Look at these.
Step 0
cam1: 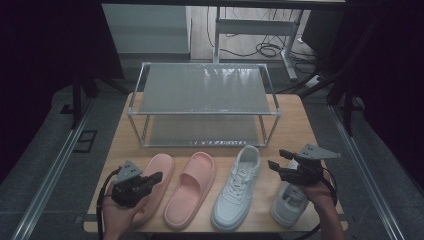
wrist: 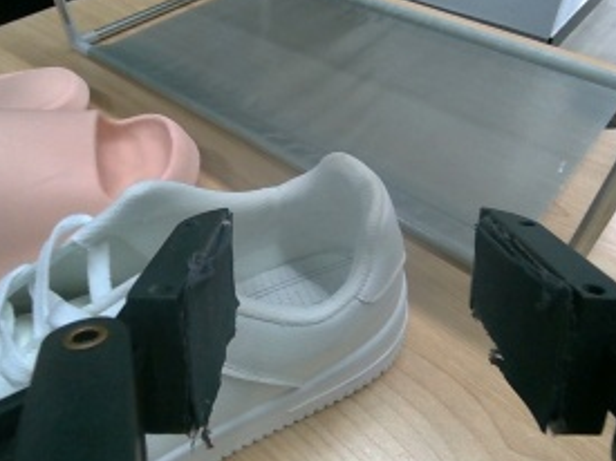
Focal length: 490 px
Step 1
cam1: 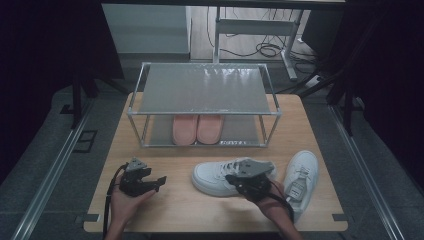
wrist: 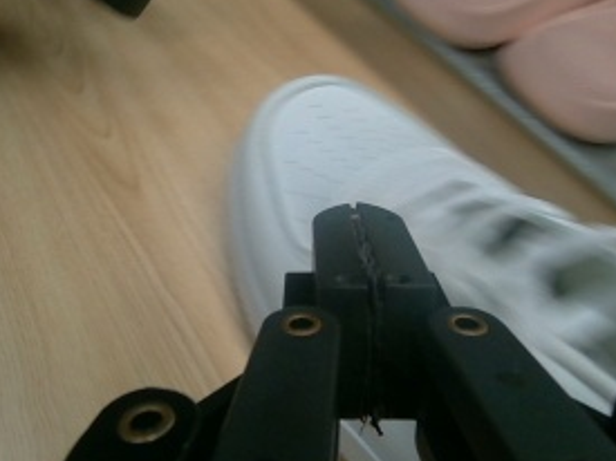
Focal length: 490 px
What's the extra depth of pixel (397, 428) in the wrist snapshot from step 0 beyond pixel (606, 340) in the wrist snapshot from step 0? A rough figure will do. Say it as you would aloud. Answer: one hundred fifty-eight millimetres
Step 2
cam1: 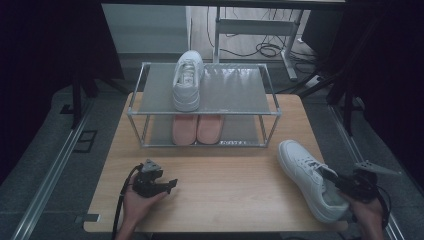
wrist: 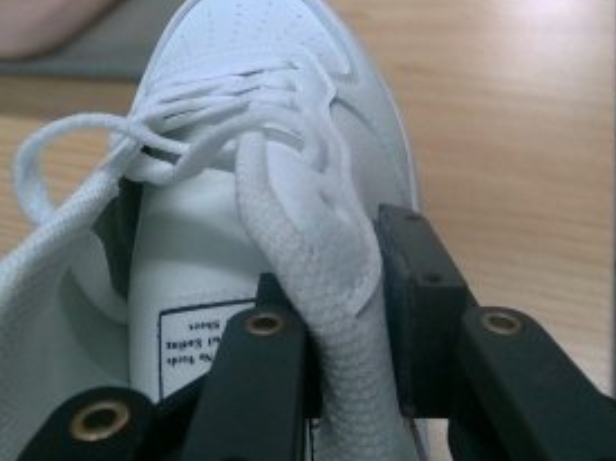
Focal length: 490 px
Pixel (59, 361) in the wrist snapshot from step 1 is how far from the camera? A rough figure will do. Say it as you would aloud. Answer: one hundred ninety-three millimetres
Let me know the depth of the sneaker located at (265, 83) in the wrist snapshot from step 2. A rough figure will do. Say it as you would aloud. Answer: one hundred forty-three millimetres
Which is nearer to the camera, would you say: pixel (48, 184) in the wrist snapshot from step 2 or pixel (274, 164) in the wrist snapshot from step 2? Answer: pixel (274, 164) in the wrist snapshot from step 2
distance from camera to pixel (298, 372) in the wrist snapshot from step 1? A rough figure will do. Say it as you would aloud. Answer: sixty-two millimetres
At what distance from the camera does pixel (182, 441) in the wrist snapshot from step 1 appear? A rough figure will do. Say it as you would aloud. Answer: fifty-five millimetres
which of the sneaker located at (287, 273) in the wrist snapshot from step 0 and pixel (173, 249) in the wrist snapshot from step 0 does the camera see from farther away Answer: the sneaker located at (287, 273) in the wrist snapshot from step 0
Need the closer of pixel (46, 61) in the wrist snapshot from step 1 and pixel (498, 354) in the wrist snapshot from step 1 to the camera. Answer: pixel (498, 354) in the wrist snapshot from step 1
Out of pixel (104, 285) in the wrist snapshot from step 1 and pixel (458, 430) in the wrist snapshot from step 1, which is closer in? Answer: pixel (458, 430) in the wrist snapshot from step 1
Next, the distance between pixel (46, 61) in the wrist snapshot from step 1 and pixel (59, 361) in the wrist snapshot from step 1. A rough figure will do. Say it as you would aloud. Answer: one hundred eighty-three millimetres
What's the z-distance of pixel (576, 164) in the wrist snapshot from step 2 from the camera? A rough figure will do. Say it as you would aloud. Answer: two hundred twenty-nine millimetres
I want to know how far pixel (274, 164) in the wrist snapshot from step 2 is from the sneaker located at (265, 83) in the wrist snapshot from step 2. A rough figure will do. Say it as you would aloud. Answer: fifty-one millimetres
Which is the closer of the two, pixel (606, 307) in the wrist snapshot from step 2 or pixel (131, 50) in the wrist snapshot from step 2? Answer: pixel (606, 307) in the wrist snapshot from step 2
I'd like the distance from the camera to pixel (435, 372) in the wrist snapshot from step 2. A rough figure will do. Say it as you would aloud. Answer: seventy-seven millimetres
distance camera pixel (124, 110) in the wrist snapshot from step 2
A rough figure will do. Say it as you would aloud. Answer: three hundred twenty-nine millimetres
